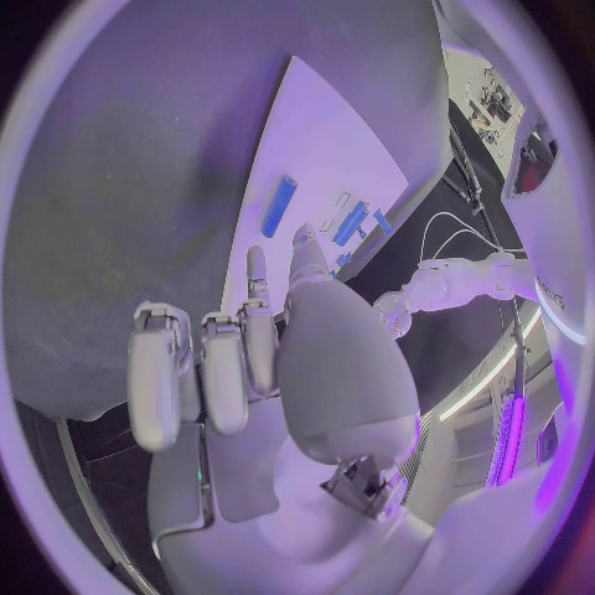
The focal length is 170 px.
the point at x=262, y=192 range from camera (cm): 13
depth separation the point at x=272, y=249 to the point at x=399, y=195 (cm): 12
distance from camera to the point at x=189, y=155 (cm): 8
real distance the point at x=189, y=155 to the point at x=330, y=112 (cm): 11
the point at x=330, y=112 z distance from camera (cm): 10
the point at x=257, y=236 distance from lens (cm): 17
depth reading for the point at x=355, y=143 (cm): 14
